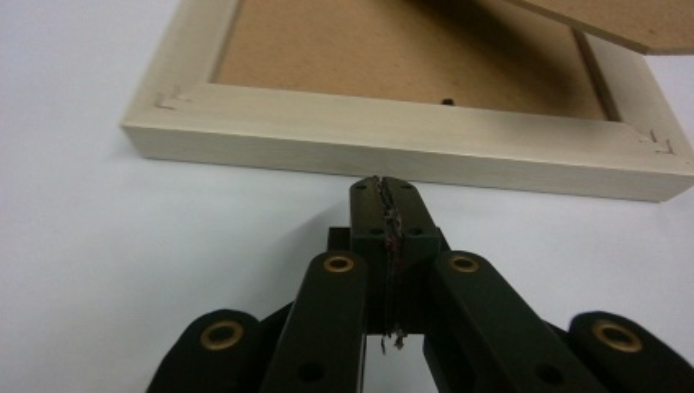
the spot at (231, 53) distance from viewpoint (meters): 0.145
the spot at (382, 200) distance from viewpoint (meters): 0.095
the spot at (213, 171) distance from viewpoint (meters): 0.132
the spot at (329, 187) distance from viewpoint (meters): 0.132
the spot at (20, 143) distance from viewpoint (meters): 0.132
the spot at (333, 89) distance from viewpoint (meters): 0.141
